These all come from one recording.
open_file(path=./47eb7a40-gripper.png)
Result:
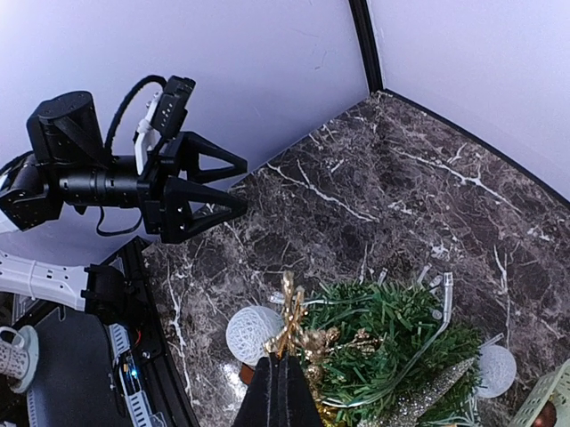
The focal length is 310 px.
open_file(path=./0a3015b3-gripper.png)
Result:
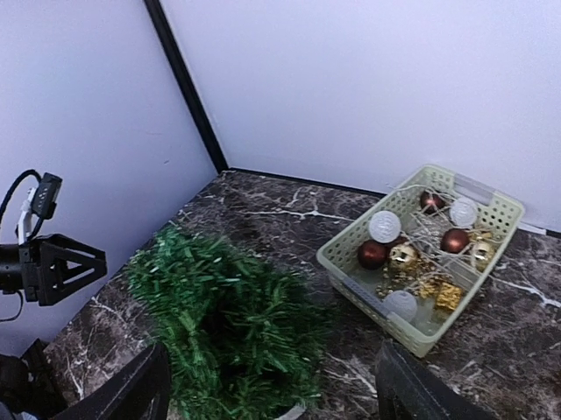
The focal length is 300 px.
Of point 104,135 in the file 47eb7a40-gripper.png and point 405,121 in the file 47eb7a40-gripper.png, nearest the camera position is point 104,135 in the file 47eb7a40-gripper.png.
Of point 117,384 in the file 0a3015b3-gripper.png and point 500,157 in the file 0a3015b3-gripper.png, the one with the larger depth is point 500,157 in the file 0a3015b3-gripper.png.
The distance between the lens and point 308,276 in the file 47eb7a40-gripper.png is 0.48 m.
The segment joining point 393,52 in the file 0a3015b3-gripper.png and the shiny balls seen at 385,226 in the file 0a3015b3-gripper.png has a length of 0.29 m.
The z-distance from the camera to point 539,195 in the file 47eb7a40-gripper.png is 0.40 m.
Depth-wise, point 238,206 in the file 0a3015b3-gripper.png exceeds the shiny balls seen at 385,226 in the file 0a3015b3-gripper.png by 0.28 m.
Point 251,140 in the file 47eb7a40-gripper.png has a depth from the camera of 0.69 m.
